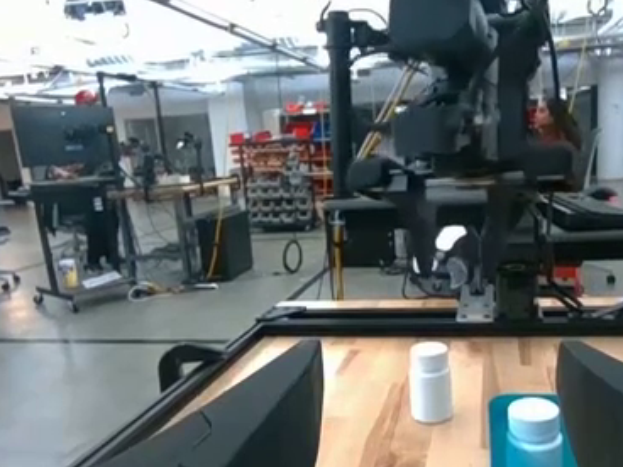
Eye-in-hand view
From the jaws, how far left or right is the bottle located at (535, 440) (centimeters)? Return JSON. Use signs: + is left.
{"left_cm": -8.6}
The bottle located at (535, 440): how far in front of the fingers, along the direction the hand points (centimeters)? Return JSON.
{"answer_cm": 21.4}
